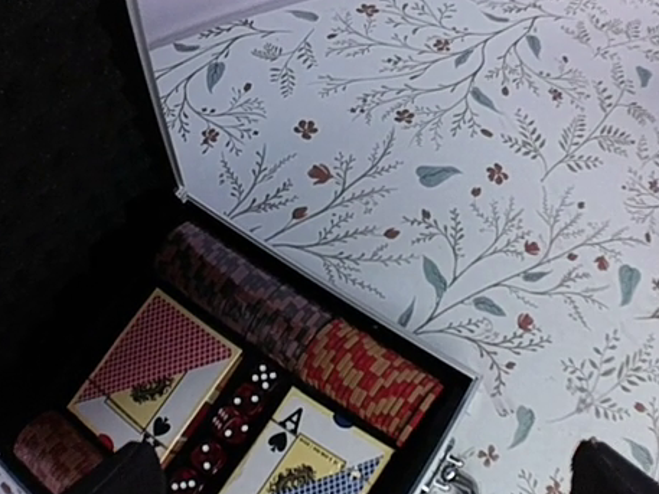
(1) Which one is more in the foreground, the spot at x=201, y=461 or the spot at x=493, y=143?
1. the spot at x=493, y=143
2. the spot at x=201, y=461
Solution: 2
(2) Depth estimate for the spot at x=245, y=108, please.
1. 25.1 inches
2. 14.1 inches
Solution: 2
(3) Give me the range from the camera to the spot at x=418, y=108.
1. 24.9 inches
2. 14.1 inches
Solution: 2
